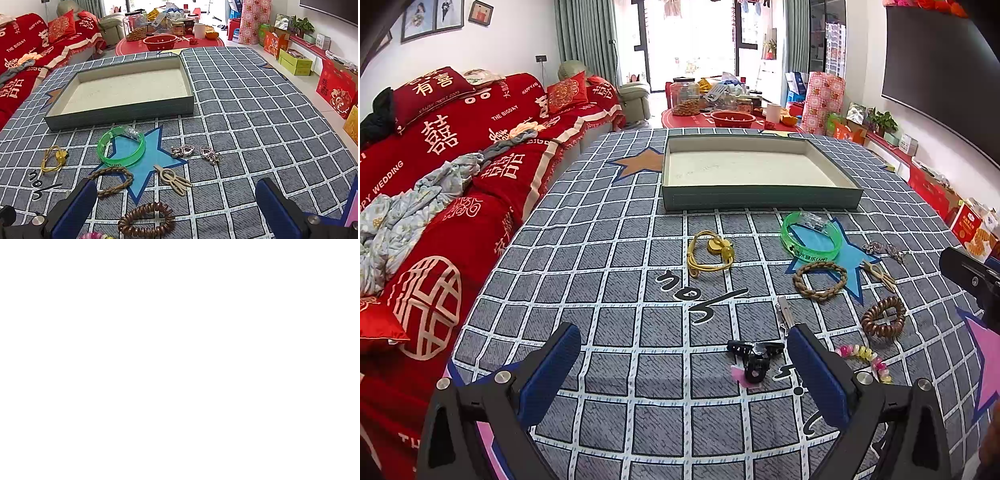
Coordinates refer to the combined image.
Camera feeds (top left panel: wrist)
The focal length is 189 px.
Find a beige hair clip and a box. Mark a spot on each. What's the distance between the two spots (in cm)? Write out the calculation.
Beige hair clip: at (173, 177), depth ≈ 23.0 cm
Box: at (122, 113), depth ≈ 31.5 cm
Difference in the image plane ≈ 12.4 cm
Depth difference = 31.5 - 23.0 = 8.5 cm
Total distance = √(difference in the image plane² + depth difference²) = √(12.4² + 8.5²) = 15.0 cm
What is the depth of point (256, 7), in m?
2.05
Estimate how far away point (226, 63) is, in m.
0.50
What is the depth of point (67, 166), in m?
0.25
